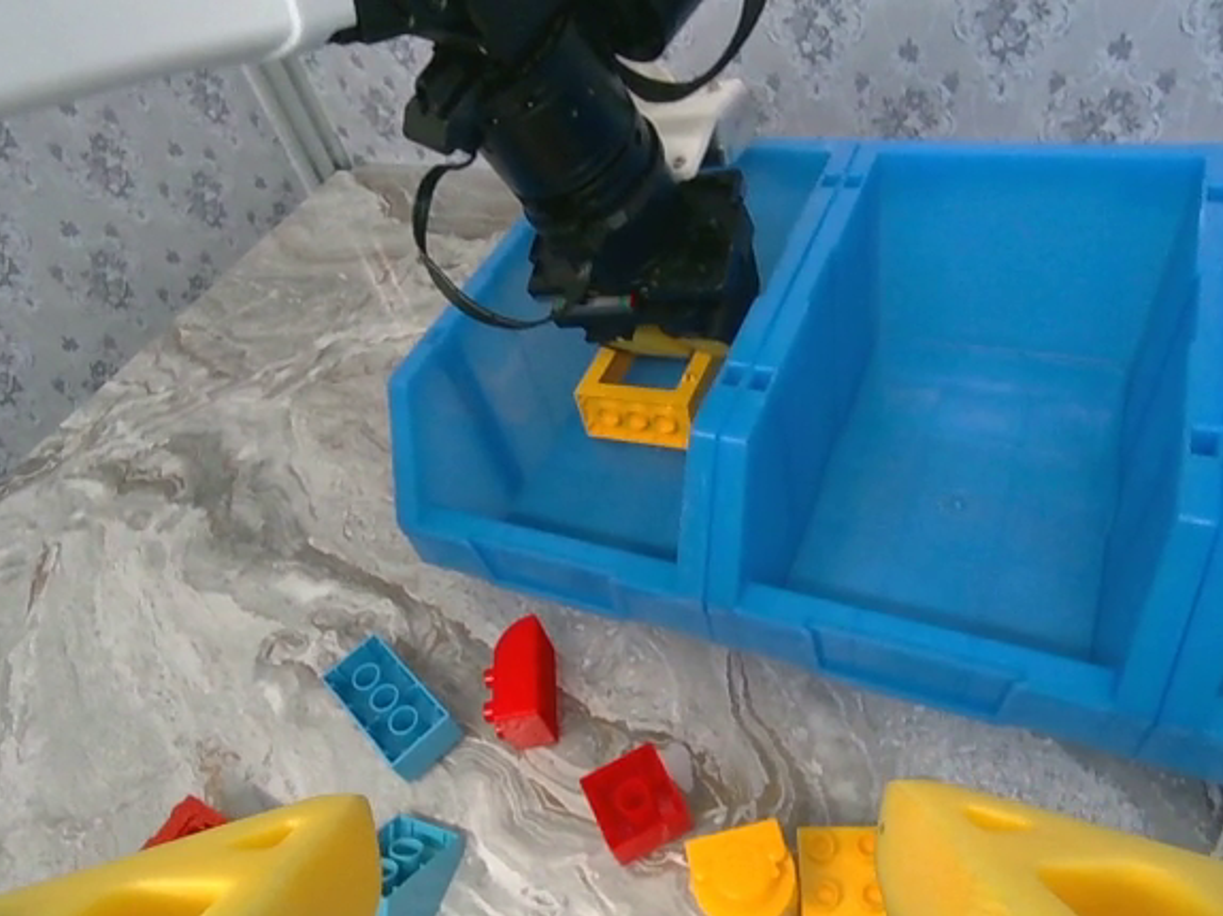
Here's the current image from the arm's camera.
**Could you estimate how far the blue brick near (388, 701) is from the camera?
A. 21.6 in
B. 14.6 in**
B

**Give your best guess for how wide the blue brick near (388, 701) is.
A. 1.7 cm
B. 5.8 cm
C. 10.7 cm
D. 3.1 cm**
D

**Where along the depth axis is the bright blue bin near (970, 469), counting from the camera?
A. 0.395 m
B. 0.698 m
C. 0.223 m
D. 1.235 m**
A

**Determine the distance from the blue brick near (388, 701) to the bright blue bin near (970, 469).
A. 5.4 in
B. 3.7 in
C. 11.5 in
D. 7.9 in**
C

